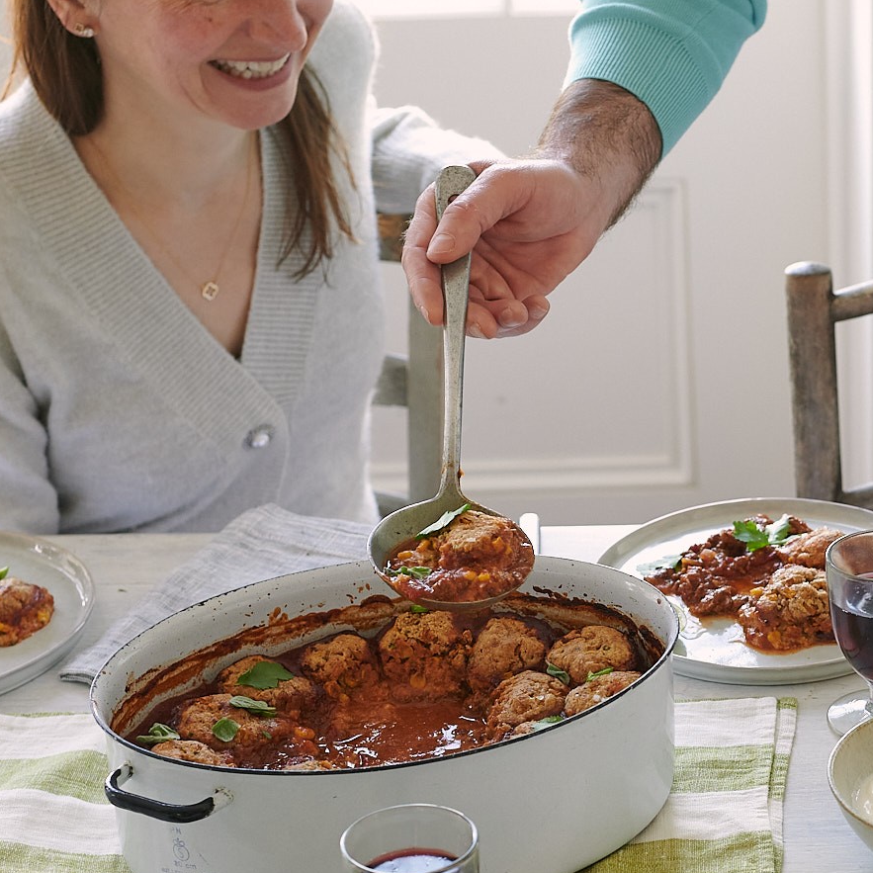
In the real world, the longest dimension of the metal ladle at 449,442 is about 0.31 m.
Along the camera's viewing axis, the metal ladle at 449,442 is 1.79 m out.
